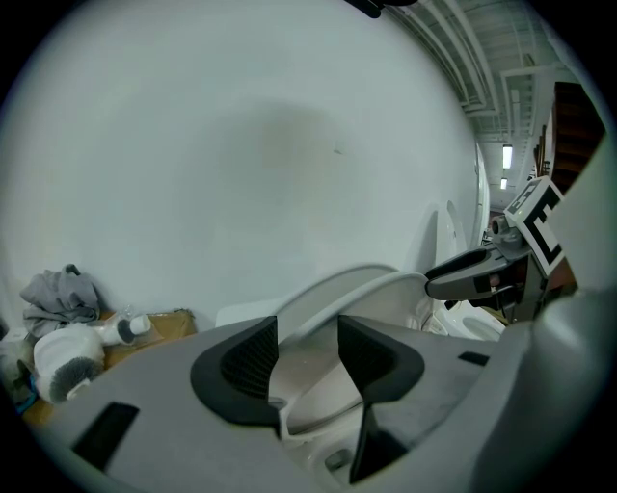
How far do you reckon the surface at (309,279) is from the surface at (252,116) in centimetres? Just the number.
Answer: 43
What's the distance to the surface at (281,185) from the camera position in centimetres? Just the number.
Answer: 31
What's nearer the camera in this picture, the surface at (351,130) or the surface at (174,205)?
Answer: surface at (174,205)
